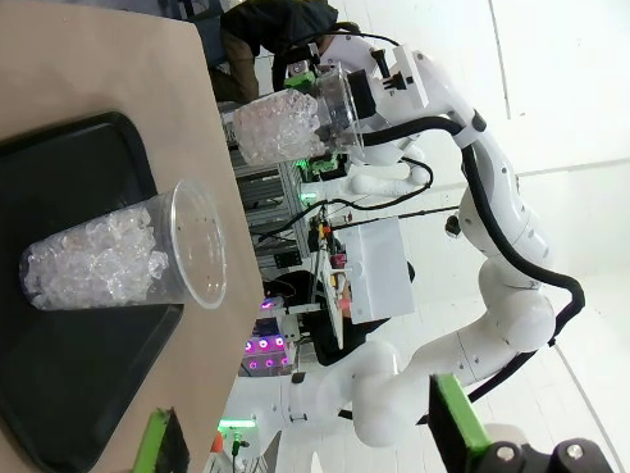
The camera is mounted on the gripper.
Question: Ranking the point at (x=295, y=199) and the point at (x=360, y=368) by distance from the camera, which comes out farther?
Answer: the point at (x=295, y=199)

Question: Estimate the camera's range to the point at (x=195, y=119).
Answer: 755 millimeters

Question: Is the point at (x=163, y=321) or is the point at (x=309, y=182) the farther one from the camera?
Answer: the point at (x=309, y=182)

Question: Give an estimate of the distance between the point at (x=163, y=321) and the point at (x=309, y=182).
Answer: 2226 millimeters

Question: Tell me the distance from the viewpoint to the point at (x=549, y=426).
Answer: 2769 millimeters

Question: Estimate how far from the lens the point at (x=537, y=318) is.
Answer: 708 millimeters

